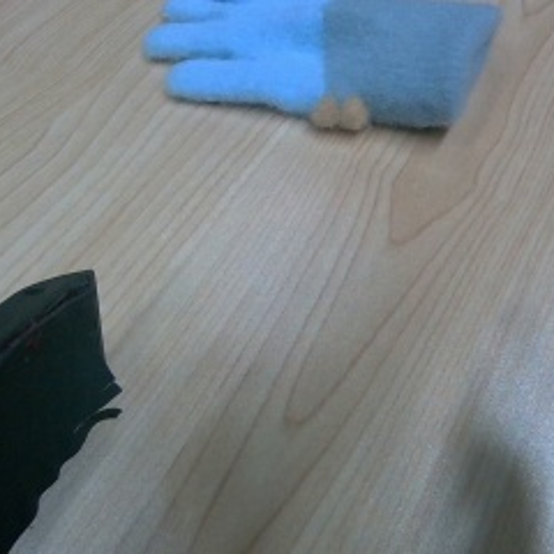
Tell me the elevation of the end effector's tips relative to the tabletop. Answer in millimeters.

16 millimeters

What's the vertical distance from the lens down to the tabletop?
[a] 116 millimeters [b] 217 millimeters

[a]

